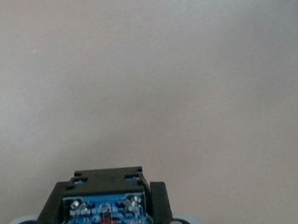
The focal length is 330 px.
How far does the camera sit from pixel (252, 38) in cm? A rough figure will do. Tell me briefly.
Approximately 33 centimeters.
Find the depth of pixel (290, 205). Answer in cm. A rough figure will do. Tell me briefly.
About 37 centimeters from the camera.
What is the distance between the camera and pixel (102, 22) in cm? A rough figure will do. Tell me briefly.
Depth: 33 centimeters.
What depth would a depth sensor at the camera report for pixel (46, 7) in cm? A rough figure will do. Tell me briefly.
Around 33 centimeters.
Camera distance of pixel (118, 20) in cm? A rough figure will do. Tell me briefly.
It's roughly 33 centimeters from the lens.
What's the z-distance of pixel (70, 118) from the camera in cm? A rough figure will do. Tell me briefly.
Pixel (70, 118) sits about 35 centimeters away.
Is pixel (269, 138) out past 69 centimeters from the camera?
no
